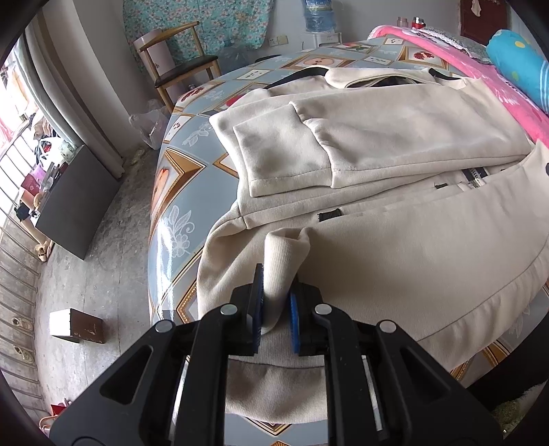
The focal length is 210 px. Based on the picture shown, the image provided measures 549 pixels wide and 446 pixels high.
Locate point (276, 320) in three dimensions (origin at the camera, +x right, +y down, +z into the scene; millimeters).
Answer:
(0, 54, 101)

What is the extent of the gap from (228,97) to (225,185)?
231 mm

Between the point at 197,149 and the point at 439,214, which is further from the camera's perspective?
the point at 197,149

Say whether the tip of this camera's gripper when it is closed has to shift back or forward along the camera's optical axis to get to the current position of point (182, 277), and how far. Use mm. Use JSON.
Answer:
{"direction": "forward", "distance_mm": 21}

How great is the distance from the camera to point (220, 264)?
0.142m

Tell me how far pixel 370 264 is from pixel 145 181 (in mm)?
1257

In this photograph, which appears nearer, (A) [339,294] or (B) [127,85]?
(A) [339,294]

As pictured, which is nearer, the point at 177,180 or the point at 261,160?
the point at 261,160

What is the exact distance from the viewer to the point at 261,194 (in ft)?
0.502

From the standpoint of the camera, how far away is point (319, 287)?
0.118 m

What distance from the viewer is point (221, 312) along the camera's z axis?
0.253 feet

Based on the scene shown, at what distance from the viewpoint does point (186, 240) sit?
17.0cm

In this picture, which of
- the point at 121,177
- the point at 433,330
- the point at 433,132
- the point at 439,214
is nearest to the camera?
the point at 433,330

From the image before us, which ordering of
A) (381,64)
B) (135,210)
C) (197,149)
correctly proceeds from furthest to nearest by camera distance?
(135,210)
(381,64)
(197,149)

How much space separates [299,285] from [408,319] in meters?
0.072

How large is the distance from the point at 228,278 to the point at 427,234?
143mm

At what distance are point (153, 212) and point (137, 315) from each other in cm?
69.8

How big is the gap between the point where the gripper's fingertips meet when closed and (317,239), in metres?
0.034

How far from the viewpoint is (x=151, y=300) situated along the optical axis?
0.161 m

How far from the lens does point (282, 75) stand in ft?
1.133

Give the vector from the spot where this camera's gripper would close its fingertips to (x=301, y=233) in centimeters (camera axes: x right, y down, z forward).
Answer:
(1.7, -2.5, 0.8)

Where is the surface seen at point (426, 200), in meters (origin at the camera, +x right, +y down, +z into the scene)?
(0.120, -0.014, 0.137)

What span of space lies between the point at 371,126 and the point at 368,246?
136 mm

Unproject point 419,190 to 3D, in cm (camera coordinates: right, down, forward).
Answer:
(11.9, -2.2, 14.4)

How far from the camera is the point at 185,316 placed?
135 millimetres

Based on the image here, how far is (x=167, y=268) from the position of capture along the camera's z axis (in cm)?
16.2

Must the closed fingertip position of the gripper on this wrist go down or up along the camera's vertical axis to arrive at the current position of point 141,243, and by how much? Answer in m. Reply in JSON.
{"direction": "down", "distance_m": 0.081}
